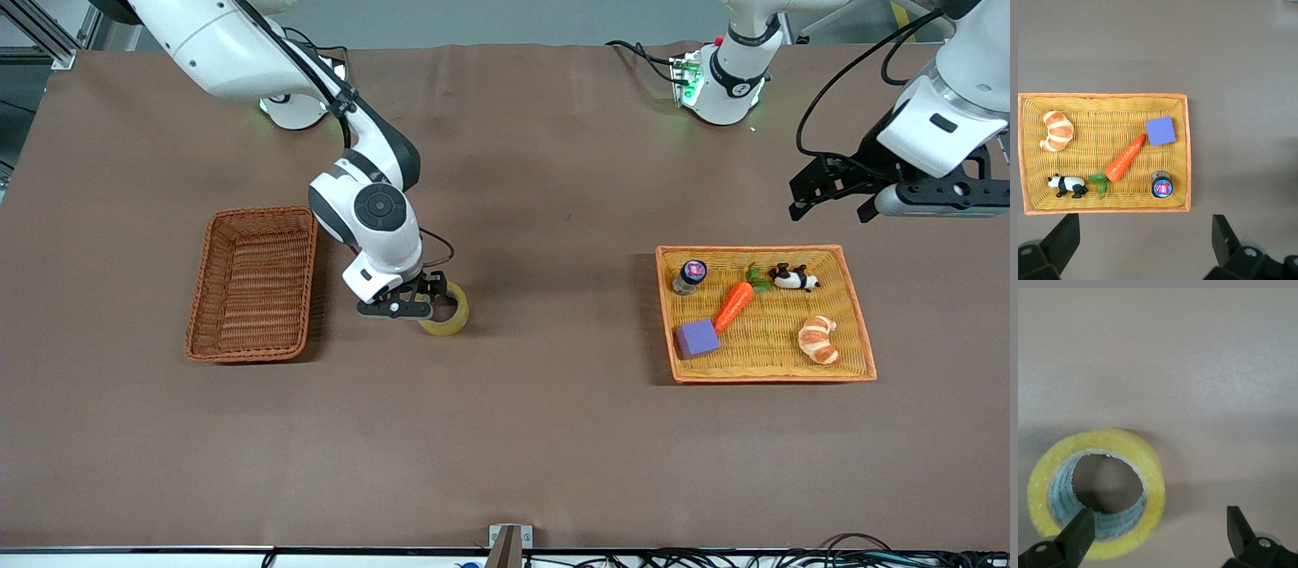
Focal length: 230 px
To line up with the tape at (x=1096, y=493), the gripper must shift left.
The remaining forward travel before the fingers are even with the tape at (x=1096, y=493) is 6.6 centimetres.
